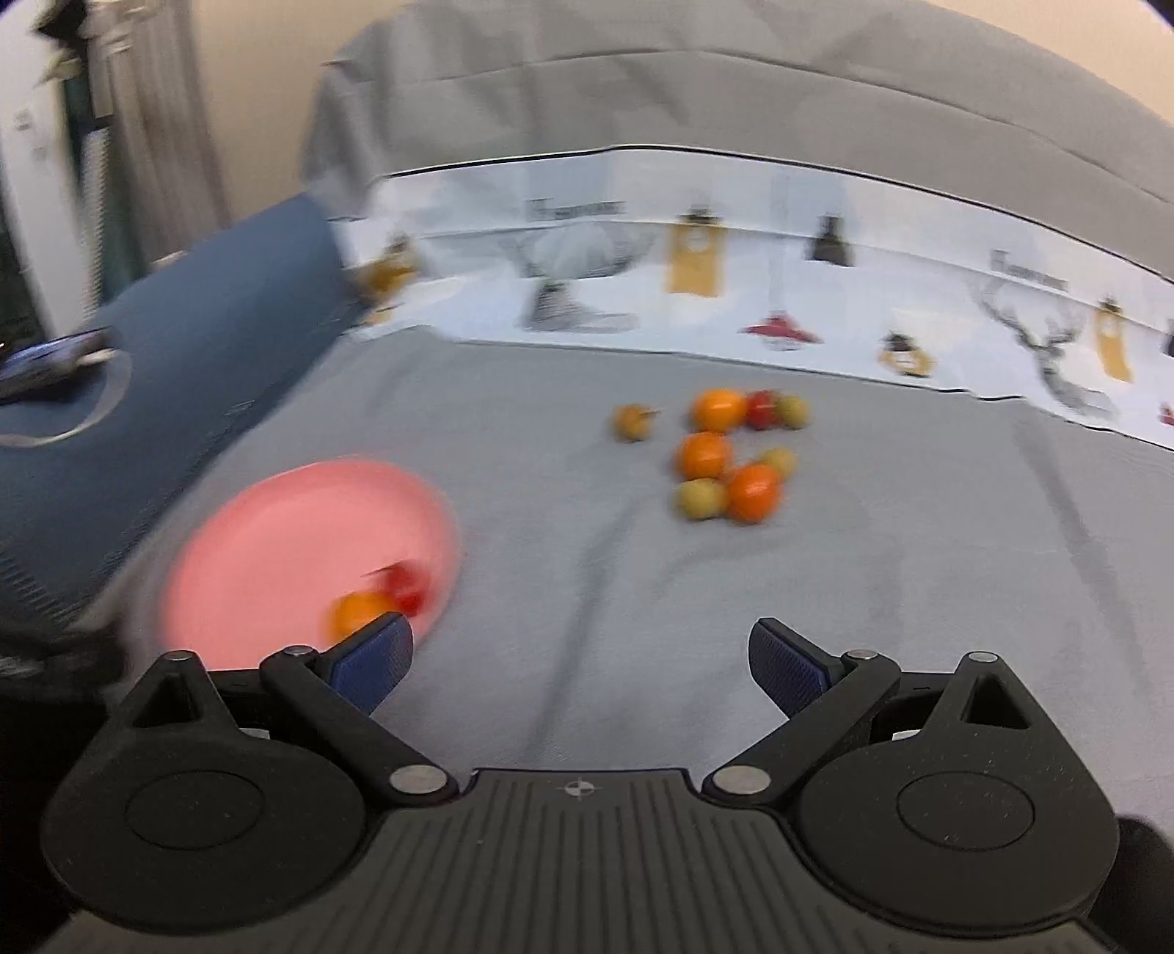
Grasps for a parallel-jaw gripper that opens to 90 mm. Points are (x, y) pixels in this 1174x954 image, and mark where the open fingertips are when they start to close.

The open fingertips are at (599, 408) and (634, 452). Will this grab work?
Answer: No

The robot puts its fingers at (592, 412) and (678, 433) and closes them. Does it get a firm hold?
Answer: Yes

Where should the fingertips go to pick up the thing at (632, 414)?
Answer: [[611, 404], [657, 444]]

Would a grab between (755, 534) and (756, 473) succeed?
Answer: Yes

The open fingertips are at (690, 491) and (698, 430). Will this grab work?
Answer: No

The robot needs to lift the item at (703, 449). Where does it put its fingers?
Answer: [[664, 487], [792, 506]]

